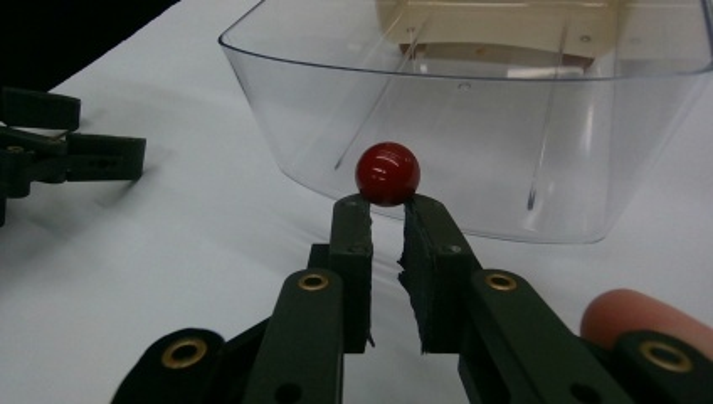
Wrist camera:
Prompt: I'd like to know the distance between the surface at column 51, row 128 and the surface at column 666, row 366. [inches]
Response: I get 13.0 in.

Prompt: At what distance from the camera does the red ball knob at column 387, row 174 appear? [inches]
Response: 3.8 in from the camera.

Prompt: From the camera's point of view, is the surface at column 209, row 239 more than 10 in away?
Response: Nope.

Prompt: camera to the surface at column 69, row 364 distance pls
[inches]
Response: Roughly 5.9 in.

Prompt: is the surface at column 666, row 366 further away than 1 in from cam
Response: Yep.

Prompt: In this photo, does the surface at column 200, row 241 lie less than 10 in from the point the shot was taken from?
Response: Yep.

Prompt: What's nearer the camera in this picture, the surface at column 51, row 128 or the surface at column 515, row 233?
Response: It's the surface at column 515, row 233.

